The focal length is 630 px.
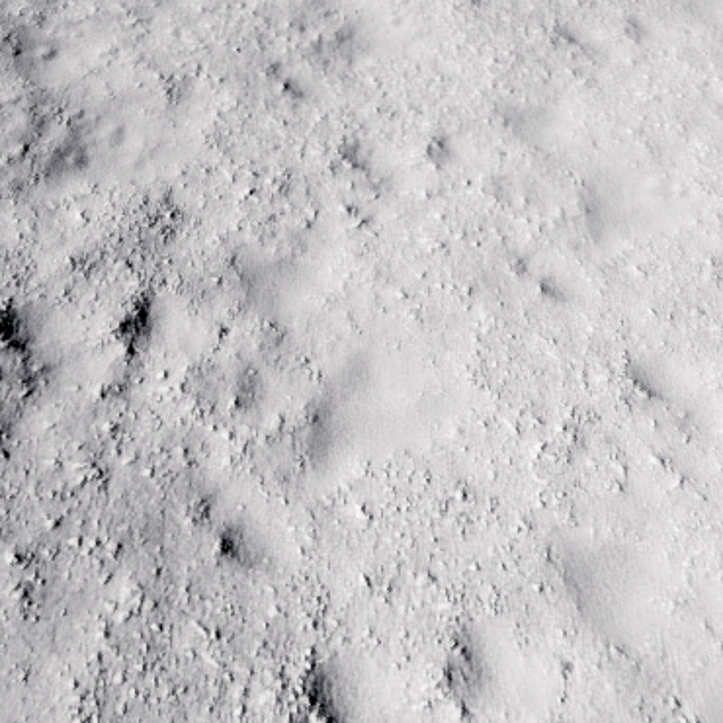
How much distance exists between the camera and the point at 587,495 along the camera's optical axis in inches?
212

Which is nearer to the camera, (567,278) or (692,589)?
(692,589)

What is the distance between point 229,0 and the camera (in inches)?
350

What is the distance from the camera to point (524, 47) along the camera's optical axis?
9013 millimetres

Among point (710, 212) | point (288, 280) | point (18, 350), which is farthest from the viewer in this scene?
point (710, 212)

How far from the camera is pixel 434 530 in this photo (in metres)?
5.18

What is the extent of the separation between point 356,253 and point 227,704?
14.6ft

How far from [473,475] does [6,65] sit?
6.98 m

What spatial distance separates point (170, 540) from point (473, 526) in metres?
2.48

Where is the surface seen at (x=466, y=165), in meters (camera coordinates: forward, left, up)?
(7.65, -1.27, 2.33)

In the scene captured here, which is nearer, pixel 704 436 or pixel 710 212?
pixel 704 436

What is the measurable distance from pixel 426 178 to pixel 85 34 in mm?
4551

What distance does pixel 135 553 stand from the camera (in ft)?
15.8

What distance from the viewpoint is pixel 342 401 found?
19.1 ft

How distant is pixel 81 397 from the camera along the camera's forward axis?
18.0 ft

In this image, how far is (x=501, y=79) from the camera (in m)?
8.60

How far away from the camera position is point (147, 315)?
6.05m

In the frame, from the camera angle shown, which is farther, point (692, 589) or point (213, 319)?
point (213, 319)

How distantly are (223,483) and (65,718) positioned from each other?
1.96 metres

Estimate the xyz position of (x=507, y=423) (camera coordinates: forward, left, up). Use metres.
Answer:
(5.78, -1.37, -0.59)

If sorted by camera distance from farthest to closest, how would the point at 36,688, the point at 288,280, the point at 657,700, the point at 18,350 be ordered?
the point at 288,280, the point at 18,350, the point at 657,700, the point at 36,688

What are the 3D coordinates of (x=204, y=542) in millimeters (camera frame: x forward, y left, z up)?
(4961, 1248, -1458)

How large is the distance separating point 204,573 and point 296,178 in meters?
4.50
